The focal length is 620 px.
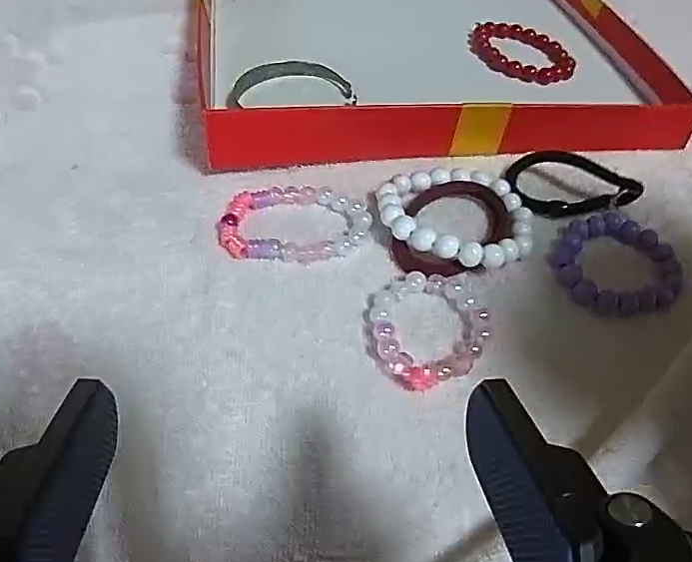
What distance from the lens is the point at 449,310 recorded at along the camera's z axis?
226 millimetres

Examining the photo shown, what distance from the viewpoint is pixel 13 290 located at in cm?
22.0

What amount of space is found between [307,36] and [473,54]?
0.102 meters

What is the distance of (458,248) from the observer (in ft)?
0.759

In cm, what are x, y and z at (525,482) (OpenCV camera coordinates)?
(2.8, 3.1, 8.9)

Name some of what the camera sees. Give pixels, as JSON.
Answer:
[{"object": "pale pink bead bracelet", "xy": [428, 329]}, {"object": "red bead bracelet", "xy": [520, 52]}, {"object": "purple bead bracelet", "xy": [614, 264]}, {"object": "grey bangle", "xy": [289, 86]}, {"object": "white bead bracelet", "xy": [451, 215]}, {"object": "pink-and-clear bead bracelet", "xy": [294, 226]}]

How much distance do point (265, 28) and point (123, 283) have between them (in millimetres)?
208

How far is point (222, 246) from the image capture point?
9.59 inches

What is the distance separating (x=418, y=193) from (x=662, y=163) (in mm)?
145

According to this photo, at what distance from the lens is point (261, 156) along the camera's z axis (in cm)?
26.8

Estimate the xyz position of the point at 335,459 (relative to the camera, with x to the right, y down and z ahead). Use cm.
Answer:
(-0.3, 5.7, 18.9)

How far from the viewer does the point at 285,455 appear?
188 millimetres

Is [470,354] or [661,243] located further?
[661,243]

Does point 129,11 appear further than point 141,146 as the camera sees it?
Yes

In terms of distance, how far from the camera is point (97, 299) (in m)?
0.222

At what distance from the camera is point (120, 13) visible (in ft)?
1.255

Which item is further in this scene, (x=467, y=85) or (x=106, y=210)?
(x=467, y=85)

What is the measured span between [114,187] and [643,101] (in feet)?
1.004
